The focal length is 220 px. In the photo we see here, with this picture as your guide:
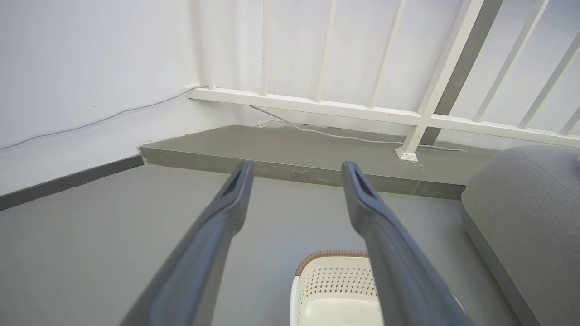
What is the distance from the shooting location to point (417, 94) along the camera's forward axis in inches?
38.49

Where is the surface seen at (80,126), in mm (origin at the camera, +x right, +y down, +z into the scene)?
(-646, -89, 647)

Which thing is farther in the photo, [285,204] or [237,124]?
[237,124]

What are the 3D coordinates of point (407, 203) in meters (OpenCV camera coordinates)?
(0.420, 0.174, 0.786)

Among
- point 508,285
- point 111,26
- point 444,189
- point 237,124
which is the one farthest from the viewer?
point 237,124

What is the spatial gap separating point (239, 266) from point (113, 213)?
1.396ft

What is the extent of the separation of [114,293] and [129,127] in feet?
1.69

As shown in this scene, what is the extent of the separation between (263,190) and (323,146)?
0.32 meters

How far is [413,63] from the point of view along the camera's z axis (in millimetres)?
918

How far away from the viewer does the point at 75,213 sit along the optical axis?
0.62m

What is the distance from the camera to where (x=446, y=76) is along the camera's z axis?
71.9cm

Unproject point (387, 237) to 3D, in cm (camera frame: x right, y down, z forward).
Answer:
(3.1, 2.6, 7.0)

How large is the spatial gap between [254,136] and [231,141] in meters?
0.10

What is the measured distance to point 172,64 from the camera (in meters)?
0.72

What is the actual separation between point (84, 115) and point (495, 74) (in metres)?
1.52

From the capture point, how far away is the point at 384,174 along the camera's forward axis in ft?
2.62

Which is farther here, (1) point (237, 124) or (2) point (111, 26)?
(1) point (237, 124)

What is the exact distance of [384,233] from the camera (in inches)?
2.83

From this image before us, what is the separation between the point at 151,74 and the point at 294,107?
490mm

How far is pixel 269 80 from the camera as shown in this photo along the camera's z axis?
955 mm

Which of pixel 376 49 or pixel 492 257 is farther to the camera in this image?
pixel 376 49

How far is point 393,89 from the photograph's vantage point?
983 millimetres

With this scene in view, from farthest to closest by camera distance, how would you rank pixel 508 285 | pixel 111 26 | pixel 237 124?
pixel 237 124 > pixel 111 26 > pixel 508 285
